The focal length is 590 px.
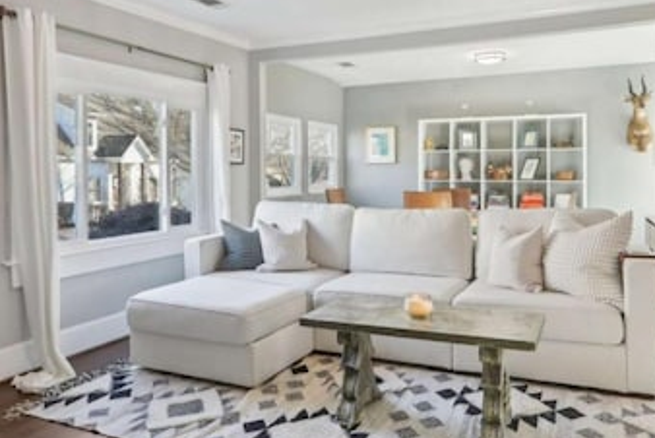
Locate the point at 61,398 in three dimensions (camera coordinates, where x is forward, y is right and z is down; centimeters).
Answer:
(312, -138, 91)

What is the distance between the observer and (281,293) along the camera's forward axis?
350 centimetres

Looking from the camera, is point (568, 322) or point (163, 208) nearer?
point (568, 322)

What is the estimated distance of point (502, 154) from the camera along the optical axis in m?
7.32

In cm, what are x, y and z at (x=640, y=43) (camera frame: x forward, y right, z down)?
(566, 299, -169)

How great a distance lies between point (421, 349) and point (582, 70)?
4815 mm

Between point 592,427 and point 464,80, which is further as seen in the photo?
point 464,80

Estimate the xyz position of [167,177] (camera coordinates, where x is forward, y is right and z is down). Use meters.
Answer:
(4.67, -1.27, -0.34)

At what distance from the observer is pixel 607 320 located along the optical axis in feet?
10.3

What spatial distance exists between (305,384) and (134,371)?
101 cm

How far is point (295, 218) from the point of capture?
4378 millimetres

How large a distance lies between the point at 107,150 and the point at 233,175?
4.62 ft

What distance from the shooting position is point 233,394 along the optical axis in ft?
10.3

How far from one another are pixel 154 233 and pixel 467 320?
267 centimetres

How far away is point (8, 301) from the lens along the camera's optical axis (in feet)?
11.2

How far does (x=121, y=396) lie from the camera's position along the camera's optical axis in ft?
10.3

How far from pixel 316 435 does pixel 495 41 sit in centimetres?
331

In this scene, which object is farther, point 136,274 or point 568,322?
point 136,274

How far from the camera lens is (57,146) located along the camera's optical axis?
12.1 ft

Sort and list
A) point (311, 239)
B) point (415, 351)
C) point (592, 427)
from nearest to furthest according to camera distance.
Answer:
point (592, 427)
point (415, 351)
point (311, 239)

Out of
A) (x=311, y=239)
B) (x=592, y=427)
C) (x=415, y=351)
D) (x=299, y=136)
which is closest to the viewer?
(x=592, y=427)

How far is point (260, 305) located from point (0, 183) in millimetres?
1641

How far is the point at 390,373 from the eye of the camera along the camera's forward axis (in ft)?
11.4
